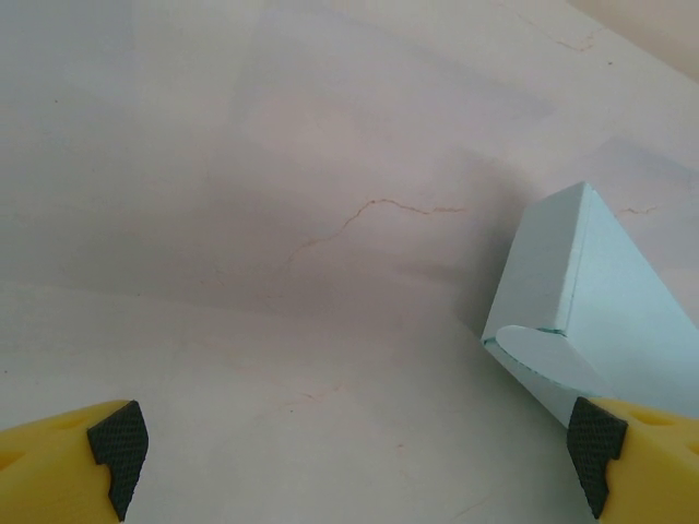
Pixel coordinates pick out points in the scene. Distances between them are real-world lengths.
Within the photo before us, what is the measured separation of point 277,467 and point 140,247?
0.110 metres

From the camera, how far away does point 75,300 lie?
0.165 metres

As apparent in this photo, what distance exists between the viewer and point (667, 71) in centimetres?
49.1

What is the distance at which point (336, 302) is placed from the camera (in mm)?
215

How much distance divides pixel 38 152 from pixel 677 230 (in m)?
0.478

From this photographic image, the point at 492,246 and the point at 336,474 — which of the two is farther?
the point at 492,246

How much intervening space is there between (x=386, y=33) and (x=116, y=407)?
0.948ft

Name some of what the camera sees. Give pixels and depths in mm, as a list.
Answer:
- table (329,164): 239 mm

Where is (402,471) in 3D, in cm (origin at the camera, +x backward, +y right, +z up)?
(-20.2, 2.5, -9.9)

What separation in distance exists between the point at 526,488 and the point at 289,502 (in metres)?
0.134

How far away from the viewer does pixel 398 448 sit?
0.205 m

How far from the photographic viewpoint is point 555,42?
0.396 metres

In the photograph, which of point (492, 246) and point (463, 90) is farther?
point (463, 90)

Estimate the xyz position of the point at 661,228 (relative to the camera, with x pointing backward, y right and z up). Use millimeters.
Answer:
(-377, 276, 29)

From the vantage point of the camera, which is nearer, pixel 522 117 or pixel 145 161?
pixel 145 161

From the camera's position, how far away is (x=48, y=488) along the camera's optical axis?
6.7 centimetres

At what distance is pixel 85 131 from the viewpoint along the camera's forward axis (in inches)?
7.35

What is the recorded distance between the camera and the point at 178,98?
0.211 meters
